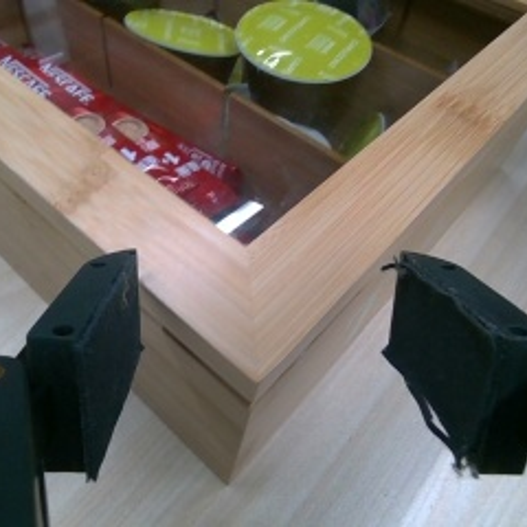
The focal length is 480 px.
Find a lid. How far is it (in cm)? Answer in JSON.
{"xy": [304, 40], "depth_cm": 18.2}
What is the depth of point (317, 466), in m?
0.165
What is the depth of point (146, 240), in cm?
11.1
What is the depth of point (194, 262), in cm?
10.7
